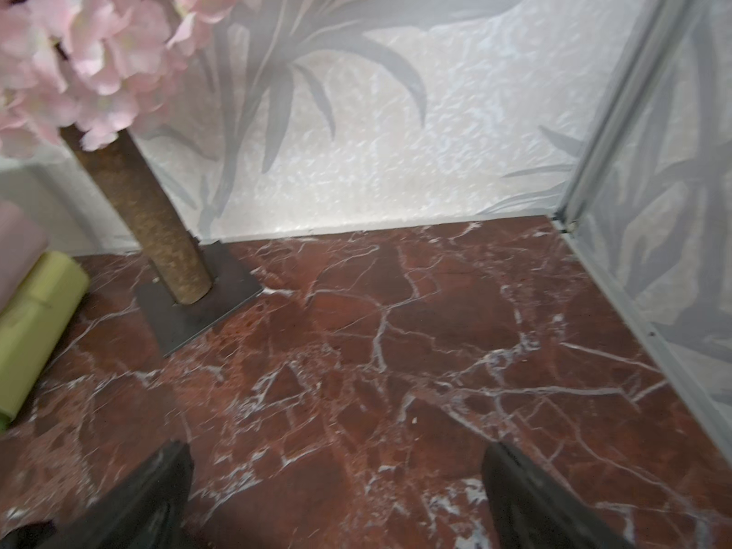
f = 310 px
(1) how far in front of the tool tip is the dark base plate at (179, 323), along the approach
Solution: roughly 27.2 cm
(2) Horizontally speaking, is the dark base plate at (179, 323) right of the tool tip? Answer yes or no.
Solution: no
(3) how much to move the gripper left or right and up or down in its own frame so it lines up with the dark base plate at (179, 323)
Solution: left: 20.8 cm, down: 14.4 cm
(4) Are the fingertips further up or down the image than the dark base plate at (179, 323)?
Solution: down
